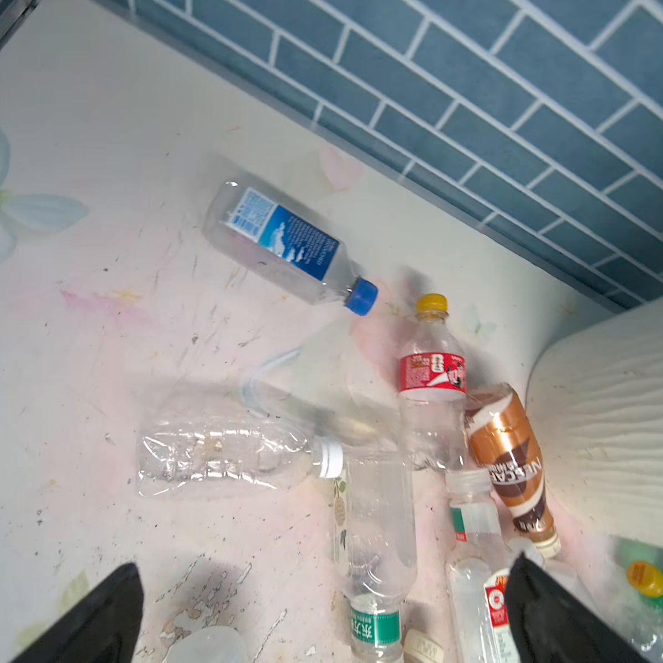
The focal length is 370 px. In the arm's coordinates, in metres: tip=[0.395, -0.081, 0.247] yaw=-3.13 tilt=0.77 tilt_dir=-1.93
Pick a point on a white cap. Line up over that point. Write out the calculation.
White cap: pixel (327, 447)
Spot straight below the gripper: (222, 497)
Offset right in the image: about 0.078 m
Offset up in the image: about 0.037 m
Image right, in the arm's axes = (cos(yaw), sin(yaw)) = (cos(-3.13), sin(-3.13)) = (-1.000, -0.012)
Image up, in the arm's axes = (-sin(yaw), cos(yaw)) = (0.012, -1.000)
Move = offset right * image right + offset up * image up = 0.078 * (-1.000, -0.012) + 0.037 * (0.012, -1.000) = (-0.078, -0.038) m
Goal = tip + move = (0.395, -0.081) + (-0.078, -0.038) = (0.317, -0.119) m
Length of the move = sqrt((-0.078)^2 + (-0.038)^2) = 0.087 m
Lined up already (within 0.02 m)? 0.087 >= 0.02, so no
